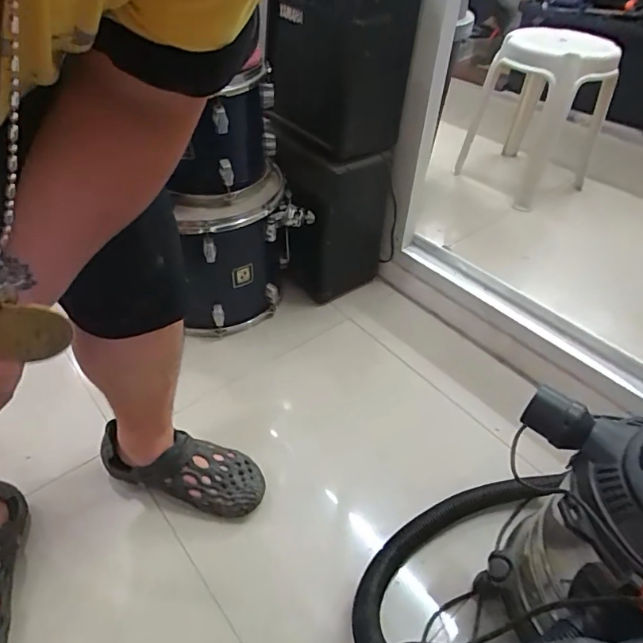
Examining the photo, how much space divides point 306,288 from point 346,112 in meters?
0.434

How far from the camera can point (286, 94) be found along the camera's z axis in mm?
1077

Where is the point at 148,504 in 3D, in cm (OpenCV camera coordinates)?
(-30.7, 32.4, 84.9)

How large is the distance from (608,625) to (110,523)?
73.6cm

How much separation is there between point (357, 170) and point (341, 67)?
0.211 meters

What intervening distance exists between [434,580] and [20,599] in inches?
26.30

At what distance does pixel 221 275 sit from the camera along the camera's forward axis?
1064mm

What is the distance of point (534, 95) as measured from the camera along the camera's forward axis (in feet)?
5.443

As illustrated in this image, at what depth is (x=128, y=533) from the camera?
2.668ft

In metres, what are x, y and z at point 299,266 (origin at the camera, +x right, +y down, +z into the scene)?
(-0.055, -0.140, 1.216)

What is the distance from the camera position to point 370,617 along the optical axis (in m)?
0.654

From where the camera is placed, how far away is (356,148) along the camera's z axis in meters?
1.028

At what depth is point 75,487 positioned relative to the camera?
2.835 ft

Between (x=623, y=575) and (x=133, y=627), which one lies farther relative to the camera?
(x=133, y=627)

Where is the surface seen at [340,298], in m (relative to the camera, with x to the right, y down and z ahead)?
(0.049, -0.062, 1.270)

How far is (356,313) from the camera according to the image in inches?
49.39

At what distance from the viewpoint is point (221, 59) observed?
346mm

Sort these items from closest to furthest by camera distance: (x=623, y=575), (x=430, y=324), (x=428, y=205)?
1. (x=623, y=575)
2. (x=430, y=324)
3. (x=428, y=205)

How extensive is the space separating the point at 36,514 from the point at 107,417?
0.678 feet

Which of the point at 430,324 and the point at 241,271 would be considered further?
the point at 430,324

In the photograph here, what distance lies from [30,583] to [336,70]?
1.073 metres

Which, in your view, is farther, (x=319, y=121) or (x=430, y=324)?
(x=430, y=324)

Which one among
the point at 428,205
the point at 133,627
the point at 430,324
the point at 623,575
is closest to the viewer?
the point at 623,575
